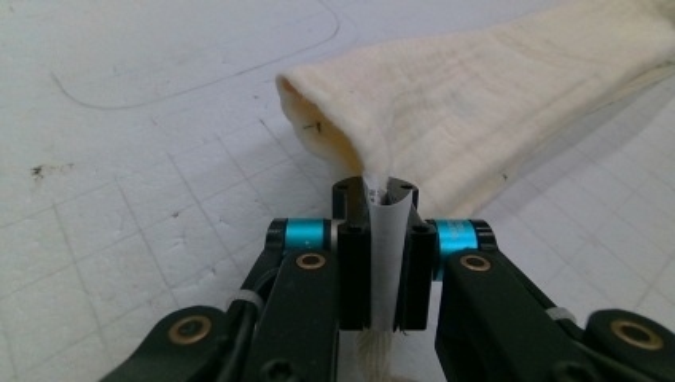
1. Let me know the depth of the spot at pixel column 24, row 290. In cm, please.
9.9 centimetres
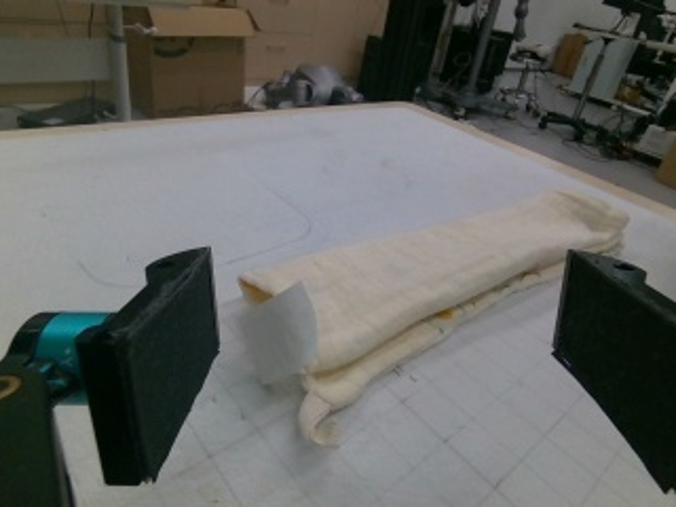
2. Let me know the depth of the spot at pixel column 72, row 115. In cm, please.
204.0 centimetres
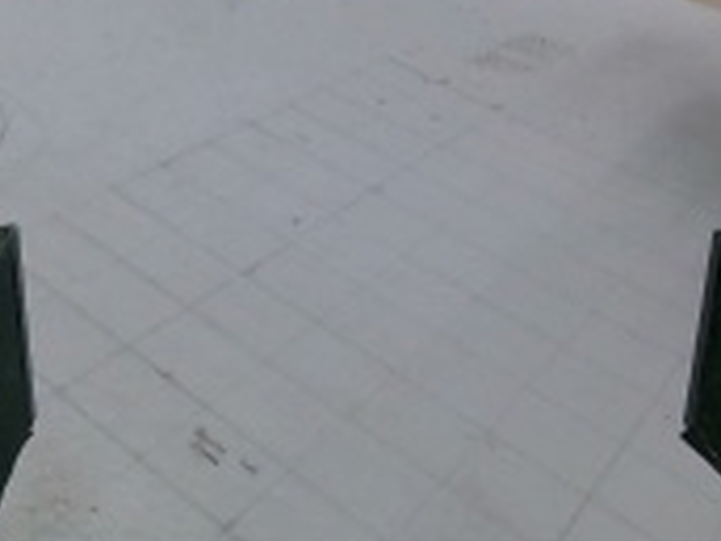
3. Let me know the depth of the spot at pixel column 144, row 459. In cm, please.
17.7 centimetres
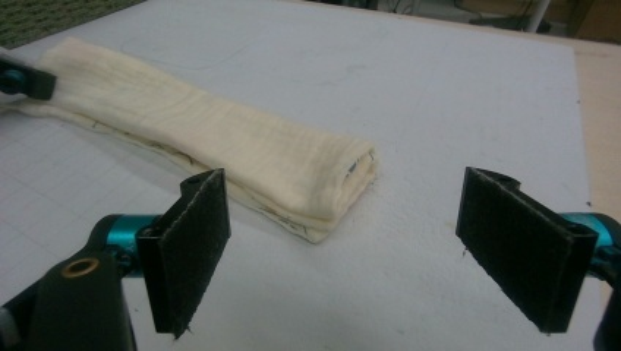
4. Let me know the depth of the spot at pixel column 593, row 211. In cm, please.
18.5 centimetres
